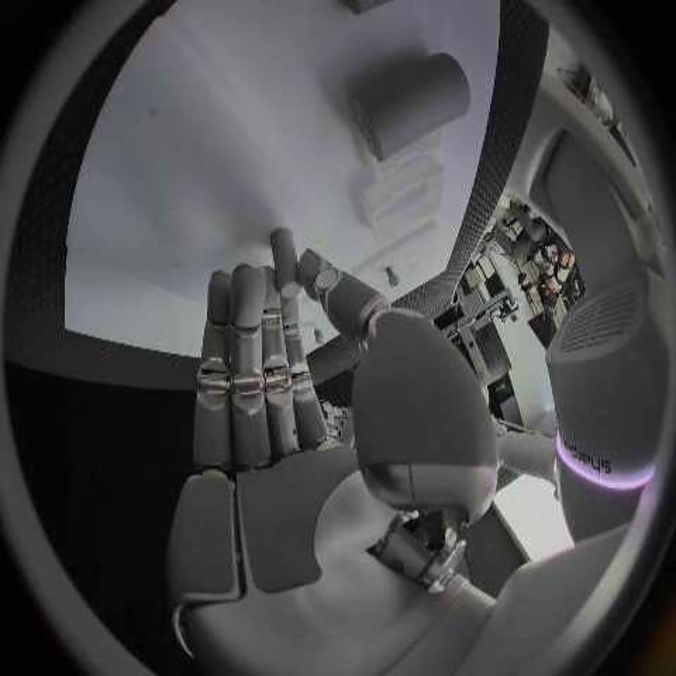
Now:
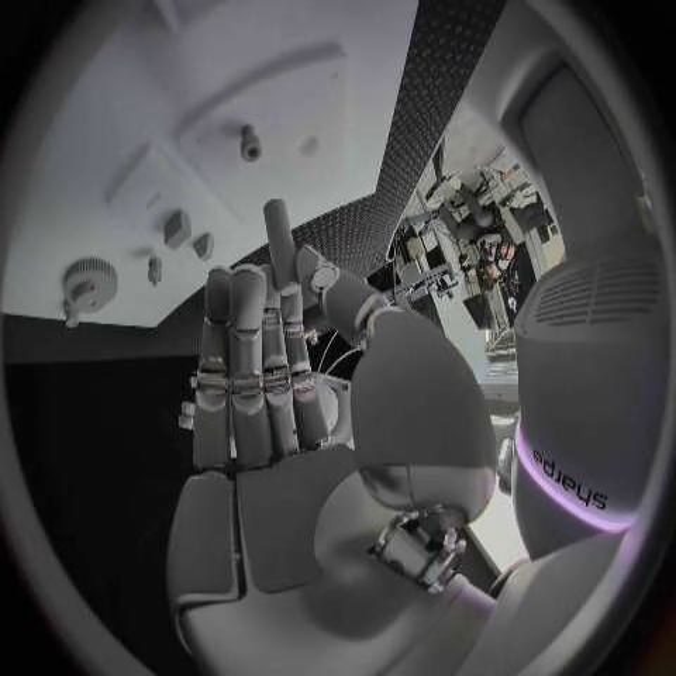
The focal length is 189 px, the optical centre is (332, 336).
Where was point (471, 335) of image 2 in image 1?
[539, 358]
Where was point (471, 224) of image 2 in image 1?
[526, 240]
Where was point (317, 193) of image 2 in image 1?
[411, 280]
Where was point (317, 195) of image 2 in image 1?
[411, 281]
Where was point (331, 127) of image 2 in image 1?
[425, 250]
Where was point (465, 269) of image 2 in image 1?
[526, 288]
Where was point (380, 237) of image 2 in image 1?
[447, 289]
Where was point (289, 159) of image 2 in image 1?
[402, 270]
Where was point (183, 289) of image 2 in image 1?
[315, 342]
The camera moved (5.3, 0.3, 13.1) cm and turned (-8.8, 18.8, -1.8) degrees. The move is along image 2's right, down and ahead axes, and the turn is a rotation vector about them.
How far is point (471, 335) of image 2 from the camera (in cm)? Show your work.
Same point in image 1: (539, 358)
Lens distortion: too large to triangulate
Estimated depth ~ 306.3 cm
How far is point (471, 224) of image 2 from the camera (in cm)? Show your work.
Same point in image 1: (526, 240)
Lens distortion: too large to triangulate
Estimated depth ~ 183.4 cm
